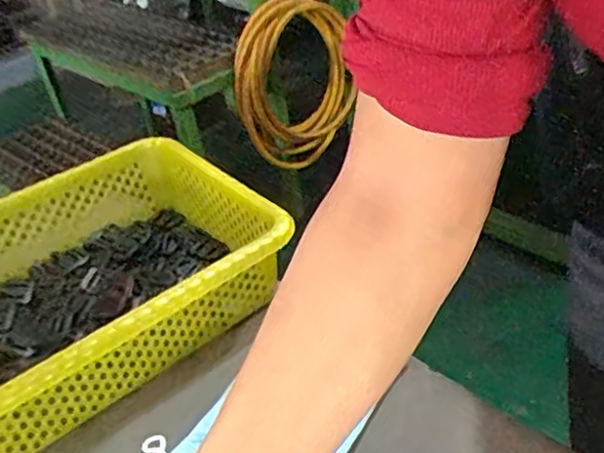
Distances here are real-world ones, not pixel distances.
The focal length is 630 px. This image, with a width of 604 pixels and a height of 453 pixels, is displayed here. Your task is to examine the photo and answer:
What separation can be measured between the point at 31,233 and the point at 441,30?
0.544m

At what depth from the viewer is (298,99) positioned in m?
1.557

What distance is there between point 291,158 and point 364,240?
128.2 centimetres

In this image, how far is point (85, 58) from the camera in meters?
2.015

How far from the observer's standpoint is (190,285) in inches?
20.22

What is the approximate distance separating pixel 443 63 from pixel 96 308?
0.450 m

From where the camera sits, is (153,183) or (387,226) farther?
(153,183)

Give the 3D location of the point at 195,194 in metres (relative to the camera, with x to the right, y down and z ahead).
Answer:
(-0.111, -0.034, 0.696)

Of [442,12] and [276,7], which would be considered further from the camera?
[276,7]

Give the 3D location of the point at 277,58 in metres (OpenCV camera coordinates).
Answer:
(-0.052, -0.385, 1.452)

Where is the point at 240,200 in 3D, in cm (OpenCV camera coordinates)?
(-5.8, -2.6, 63.1)

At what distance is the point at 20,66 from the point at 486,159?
2.345 metres

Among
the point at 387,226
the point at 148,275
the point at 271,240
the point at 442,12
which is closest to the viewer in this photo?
the point at 442,12

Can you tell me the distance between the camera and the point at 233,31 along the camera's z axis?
2163 mm

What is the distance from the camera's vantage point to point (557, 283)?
1.575 feet

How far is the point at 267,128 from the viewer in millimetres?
1477

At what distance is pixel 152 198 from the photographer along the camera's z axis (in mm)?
732

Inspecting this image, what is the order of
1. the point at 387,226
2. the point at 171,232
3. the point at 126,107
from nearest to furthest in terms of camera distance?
the point at 387,226 → the point at 171,232 → the point at 126,107

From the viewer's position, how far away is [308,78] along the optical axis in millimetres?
1567

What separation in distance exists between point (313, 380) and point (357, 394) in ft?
0.084

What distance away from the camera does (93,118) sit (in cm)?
218.5

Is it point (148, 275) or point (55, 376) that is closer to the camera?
point (55, 376)

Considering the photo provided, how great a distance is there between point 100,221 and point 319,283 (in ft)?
1.454
